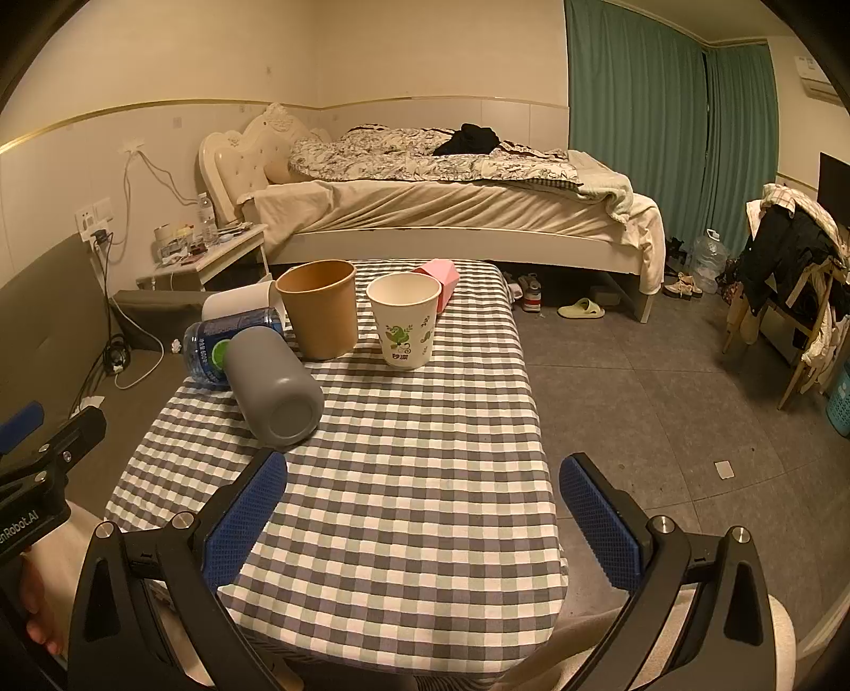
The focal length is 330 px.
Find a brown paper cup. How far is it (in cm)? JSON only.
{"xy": [321, 308], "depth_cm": 31.1}
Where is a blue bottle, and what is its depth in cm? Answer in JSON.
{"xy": [212, 346], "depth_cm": 28.4}
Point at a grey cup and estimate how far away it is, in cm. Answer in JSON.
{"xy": [273, 385], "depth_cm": 22.7}
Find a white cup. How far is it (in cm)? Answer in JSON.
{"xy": [239, 303], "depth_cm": 34.3}
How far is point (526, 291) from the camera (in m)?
1.419
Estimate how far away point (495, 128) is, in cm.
213.4
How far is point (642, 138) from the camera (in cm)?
193.6
